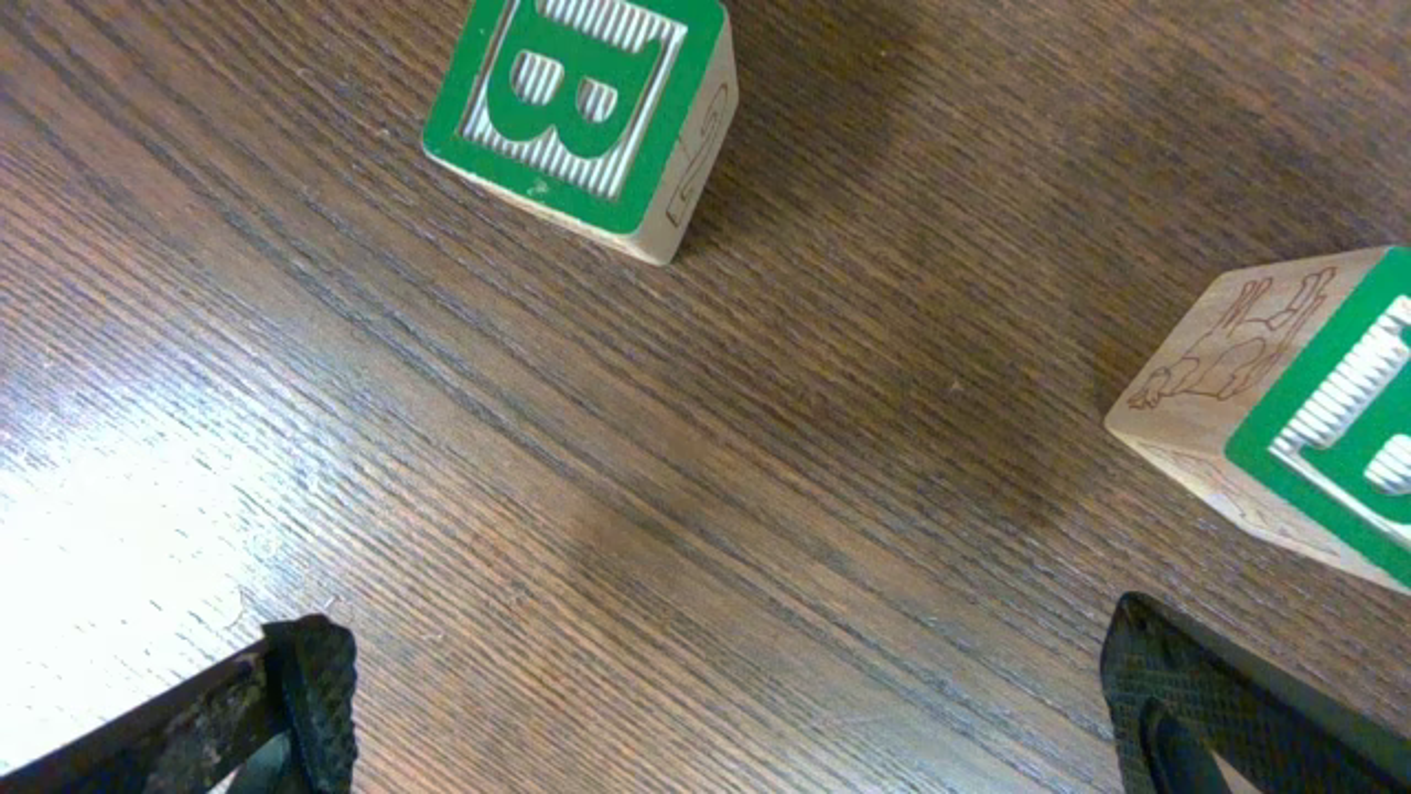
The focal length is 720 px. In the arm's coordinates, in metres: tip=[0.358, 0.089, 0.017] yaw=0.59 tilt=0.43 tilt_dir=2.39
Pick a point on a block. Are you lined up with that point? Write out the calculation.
Block: pixel (589, 91)
Going straight down, the gripper lands at: (717, 595)
Gap right in the image ≈ -0.013 m
Gap up in the image ≈ 0.070 m
Image right, in the arm's axes = (cos(yaw), sin(yaw)) = (cos(0.59), sin(0.59)) = (0.831, 0.556)
Image up, in the arm's axes = (-sin(yaw), cos(yaw)) = (-0.556, 0.831)
Move = gap right * image right + gap up * image up = -0.013 * (0.831, 0.556) + 0.070 * (-0.556, 0.831) = (-0.050, 0.051) m
Goal = tip + move = (0.358, 0.089) + (-0.050, 0.051) = (0.308, 0.140) m
Length of the move = sqrt((-0.050)^2 + 0.051^2) = 0.071 m
Lined up (within 0.02 m)? 0.071 >= 0.02, so no
